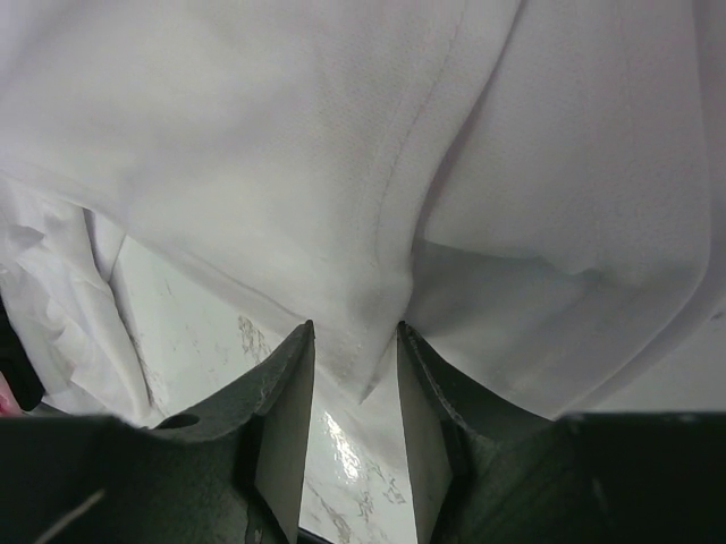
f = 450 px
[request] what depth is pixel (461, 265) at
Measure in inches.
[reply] I'd estimate 5.2 in.
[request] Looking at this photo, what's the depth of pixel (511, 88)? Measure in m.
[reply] It's about 0.105 m away.
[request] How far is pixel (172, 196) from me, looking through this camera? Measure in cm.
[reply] Pixel (172, 196) sits about 18.7 cm away.
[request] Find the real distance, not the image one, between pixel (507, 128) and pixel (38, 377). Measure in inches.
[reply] Roughly 24.8 in.
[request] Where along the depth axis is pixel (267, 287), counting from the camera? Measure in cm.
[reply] Roughly 18.3 cm.
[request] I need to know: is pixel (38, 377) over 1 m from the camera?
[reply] no
